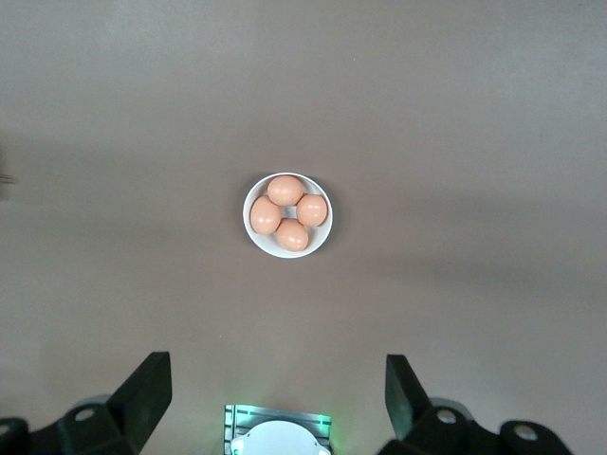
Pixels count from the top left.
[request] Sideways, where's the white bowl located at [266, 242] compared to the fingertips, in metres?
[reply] 0.04 to the left
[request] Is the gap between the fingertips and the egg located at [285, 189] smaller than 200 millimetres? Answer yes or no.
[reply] no
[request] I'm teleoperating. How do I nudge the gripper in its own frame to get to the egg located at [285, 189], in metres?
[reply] 0.01 to the left, 0.07 up and 0.32 forward
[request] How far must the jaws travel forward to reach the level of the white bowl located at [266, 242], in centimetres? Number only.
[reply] 34
